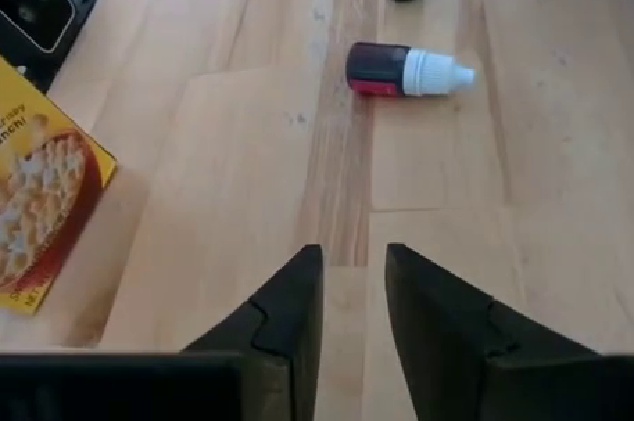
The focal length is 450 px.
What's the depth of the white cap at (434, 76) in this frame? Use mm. 166 millimeters
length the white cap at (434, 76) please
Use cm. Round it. 3 centimeters
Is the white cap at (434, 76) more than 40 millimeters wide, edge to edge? no
